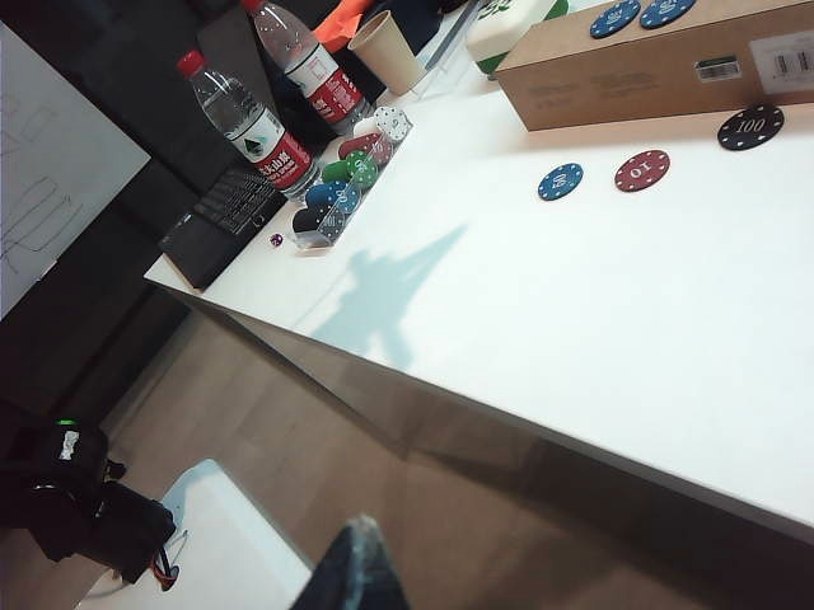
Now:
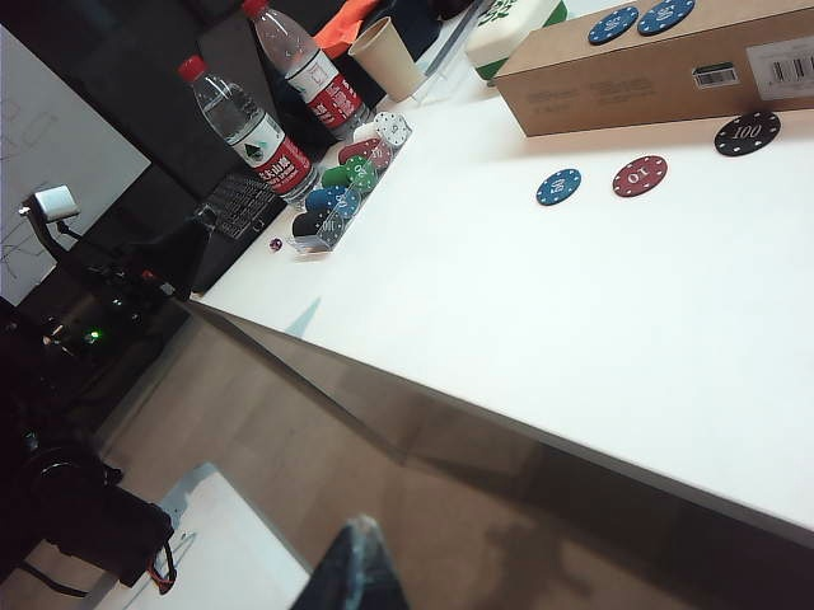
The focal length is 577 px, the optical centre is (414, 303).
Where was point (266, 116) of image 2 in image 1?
[265, 111]
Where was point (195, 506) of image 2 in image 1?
[197, 502]
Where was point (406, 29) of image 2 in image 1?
[406, 23]
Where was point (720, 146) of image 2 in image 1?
[723, 140]
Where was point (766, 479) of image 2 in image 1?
[769, 476]
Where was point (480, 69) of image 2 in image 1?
[480, 63]
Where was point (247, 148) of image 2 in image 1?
[246, 143]
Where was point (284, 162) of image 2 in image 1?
[284, 157]
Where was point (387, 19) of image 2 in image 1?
[387, 13]
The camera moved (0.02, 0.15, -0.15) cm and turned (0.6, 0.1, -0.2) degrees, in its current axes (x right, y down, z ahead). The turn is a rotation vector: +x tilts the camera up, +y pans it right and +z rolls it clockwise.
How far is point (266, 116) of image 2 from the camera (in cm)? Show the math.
Same point in image 1: (265, 111)
Lens distortion: small
Without the rotation = (265, 111) rotated by (-0.6, -0.1, 0.2) degrees = (265, 117)
Parallax in x = 265 − 266 = -1 px, too small to triangulate
Estimated depth ≈ 74.4 cm
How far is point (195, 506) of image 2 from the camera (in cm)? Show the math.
Same point in image 1: (197, 502)
Lens distortion: small
Without the rotation = (197, 502) rotated by (-0.6, -0.1, 0.2) degrees = (194, 508)
Parallax in y = 508 − 506 = 2 px, too small to triangulate
Estimated depth ≈ 51.3 cm
